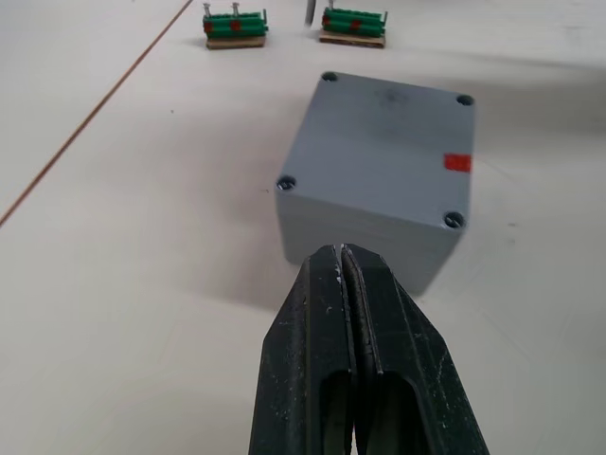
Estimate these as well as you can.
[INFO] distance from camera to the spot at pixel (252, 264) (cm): 17.5
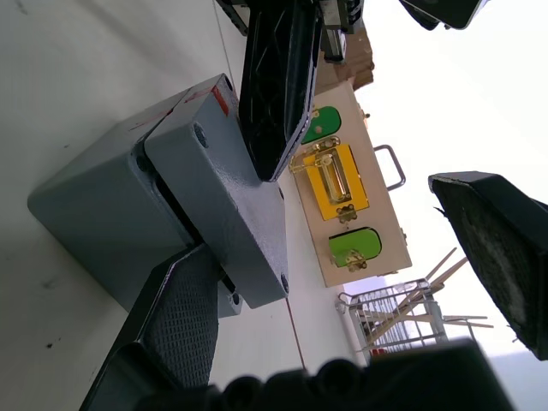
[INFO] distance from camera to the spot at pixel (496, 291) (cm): 7.6
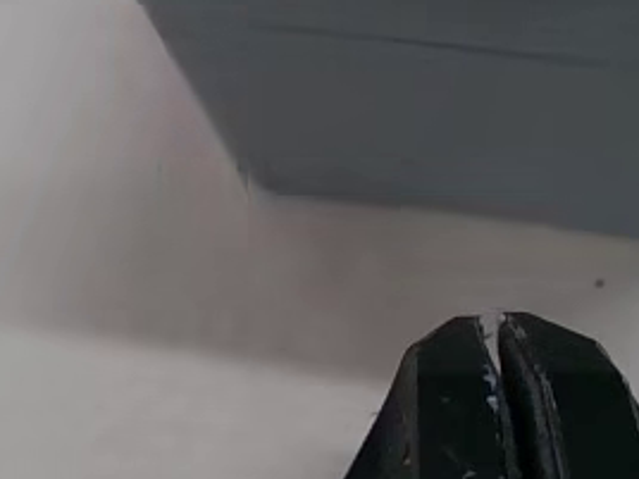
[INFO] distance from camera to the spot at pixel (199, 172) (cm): 13.7
